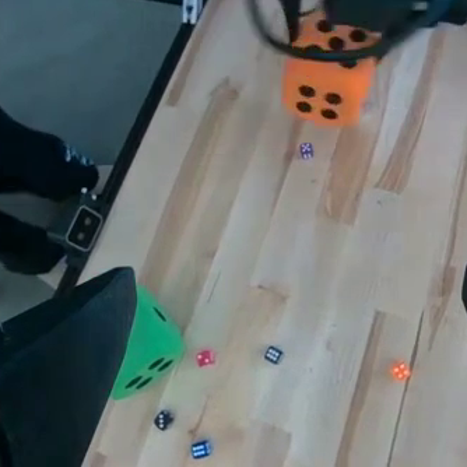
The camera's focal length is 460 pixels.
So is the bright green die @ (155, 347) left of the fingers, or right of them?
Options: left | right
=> left
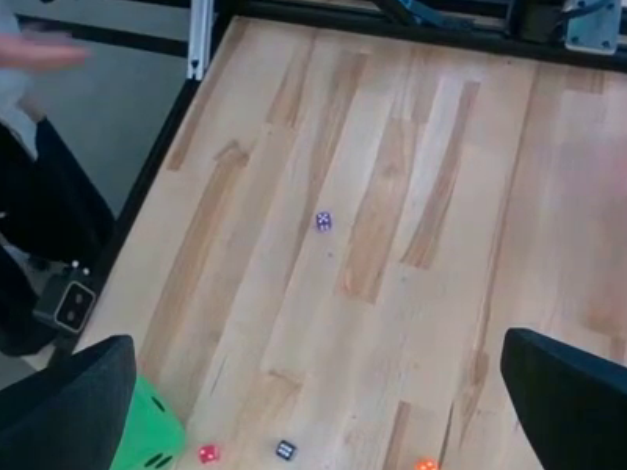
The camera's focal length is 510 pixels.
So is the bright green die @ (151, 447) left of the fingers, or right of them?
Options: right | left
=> left
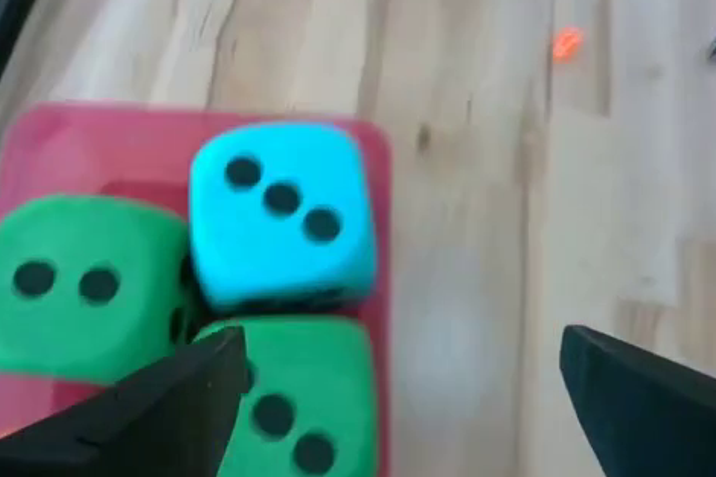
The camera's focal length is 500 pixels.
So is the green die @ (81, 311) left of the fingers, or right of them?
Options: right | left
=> left
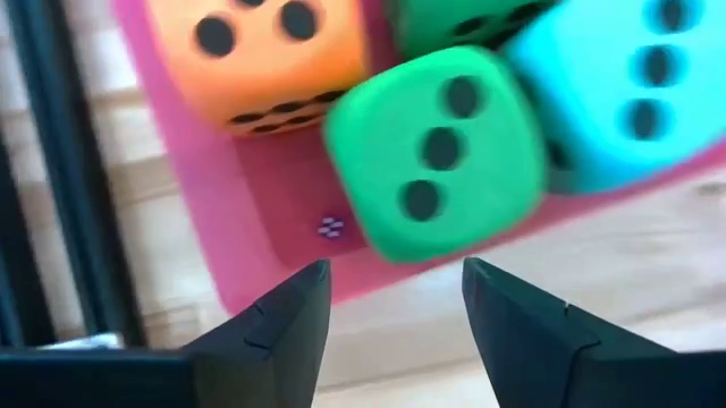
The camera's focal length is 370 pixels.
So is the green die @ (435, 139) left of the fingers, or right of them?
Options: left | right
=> right
